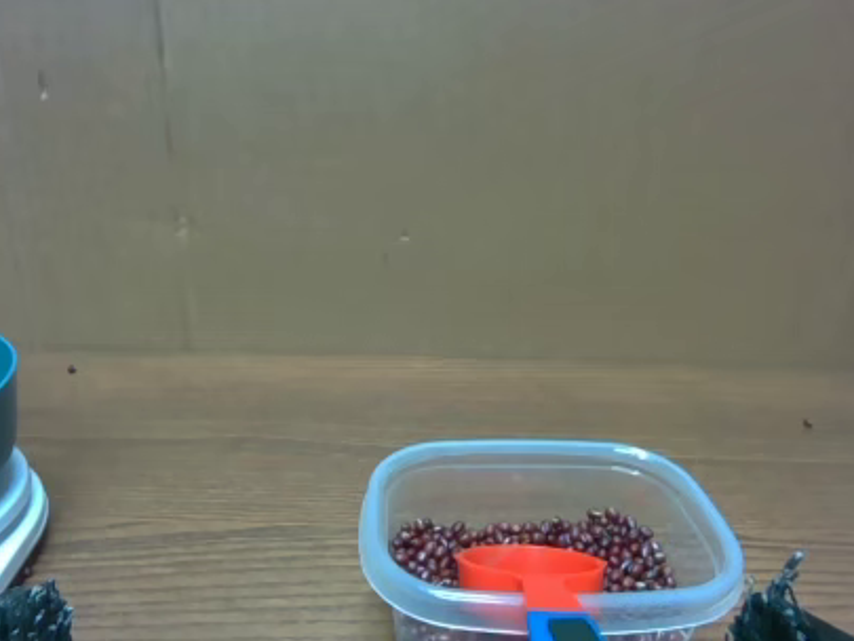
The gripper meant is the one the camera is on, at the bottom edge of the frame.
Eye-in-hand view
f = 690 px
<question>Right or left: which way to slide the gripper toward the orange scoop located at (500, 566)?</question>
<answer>Right</answer>
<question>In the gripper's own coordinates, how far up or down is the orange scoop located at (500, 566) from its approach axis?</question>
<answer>Down by 0.136 meters</answer>
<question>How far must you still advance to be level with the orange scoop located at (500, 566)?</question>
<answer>0.176 meters</answer>
